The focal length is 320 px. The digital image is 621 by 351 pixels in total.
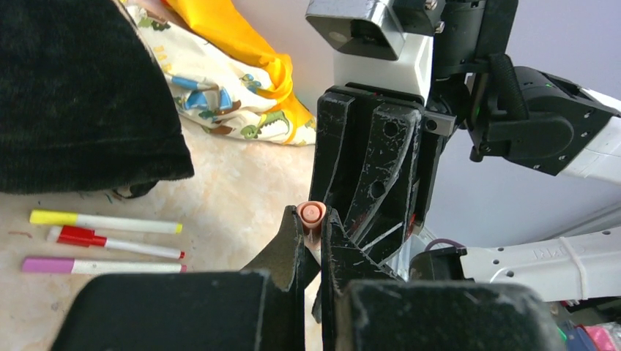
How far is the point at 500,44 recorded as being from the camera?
0.207m

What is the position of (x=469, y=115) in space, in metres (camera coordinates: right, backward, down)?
(0.119, -0.244, -0.046)

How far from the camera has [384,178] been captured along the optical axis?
0.545 feet

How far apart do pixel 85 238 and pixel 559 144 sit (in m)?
0.380

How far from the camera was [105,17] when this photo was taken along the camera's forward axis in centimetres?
21.3

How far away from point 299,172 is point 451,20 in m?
0.372

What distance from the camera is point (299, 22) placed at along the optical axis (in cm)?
59.2

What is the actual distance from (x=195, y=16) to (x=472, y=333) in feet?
2.004

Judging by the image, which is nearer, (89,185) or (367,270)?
(367,270)

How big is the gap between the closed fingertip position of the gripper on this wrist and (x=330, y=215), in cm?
1.9

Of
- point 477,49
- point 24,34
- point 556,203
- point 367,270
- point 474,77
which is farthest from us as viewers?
point 556,203

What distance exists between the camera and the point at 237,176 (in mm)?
439

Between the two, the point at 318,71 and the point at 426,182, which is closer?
the point at 426,182

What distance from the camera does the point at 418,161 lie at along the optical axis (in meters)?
0.189

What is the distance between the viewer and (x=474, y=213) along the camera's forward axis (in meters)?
0.666

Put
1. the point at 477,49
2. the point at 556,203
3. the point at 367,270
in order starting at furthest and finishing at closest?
the point at 556,203 → the point at 477,49 → the point at 367,270

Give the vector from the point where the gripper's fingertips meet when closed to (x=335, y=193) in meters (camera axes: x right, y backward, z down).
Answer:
(0.012, -0.041, -0.009)

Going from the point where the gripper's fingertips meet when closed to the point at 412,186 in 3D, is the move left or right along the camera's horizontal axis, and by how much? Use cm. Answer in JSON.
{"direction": "right", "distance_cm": 5.7}

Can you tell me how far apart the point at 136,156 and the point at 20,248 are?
11.1 centimetres

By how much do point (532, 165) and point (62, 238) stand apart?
14.91 inches

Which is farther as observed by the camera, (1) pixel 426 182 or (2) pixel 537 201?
(2) pixel 537 201

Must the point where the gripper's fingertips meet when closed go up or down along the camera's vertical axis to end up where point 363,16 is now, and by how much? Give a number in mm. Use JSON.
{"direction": "up", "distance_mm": 88}

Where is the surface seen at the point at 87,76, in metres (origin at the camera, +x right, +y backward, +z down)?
(-0.146, -0.200, -0.064)

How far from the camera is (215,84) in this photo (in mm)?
403

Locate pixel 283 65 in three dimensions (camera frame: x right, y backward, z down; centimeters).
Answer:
(-5.1, -50.6, -17.7)

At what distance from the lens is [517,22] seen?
1.591 ft

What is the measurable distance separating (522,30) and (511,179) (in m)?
0.270
